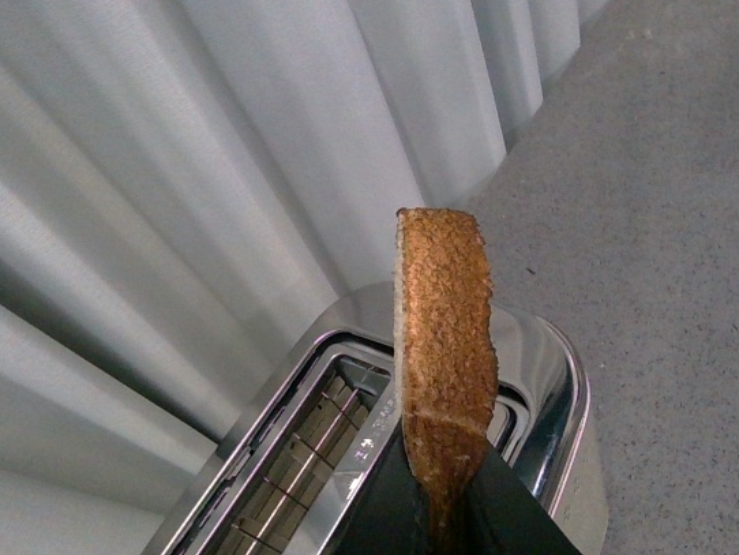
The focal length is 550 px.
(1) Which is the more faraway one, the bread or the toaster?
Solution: the toaster
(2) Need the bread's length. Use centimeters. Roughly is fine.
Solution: close to 5 cm
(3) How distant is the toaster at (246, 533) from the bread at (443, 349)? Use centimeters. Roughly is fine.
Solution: Approximately 20 cm.
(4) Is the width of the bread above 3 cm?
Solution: No
